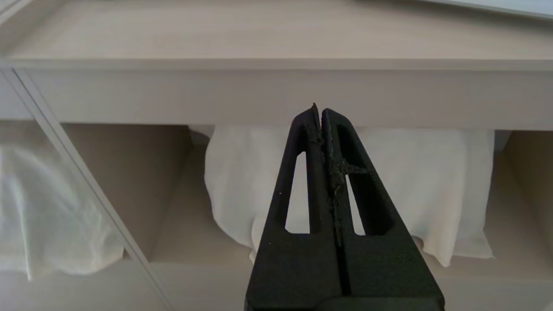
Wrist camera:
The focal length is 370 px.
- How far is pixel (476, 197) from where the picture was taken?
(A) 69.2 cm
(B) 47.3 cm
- (A) 69.2 cm
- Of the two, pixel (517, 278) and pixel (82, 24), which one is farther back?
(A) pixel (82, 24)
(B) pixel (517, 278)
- (B) pixel (517, 278)
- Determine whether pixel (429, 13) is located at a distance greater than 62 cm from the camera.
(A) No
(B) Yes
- (A) No
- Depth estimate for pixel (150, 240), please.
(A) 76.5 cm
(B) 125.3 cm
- (A) 76.5 cm
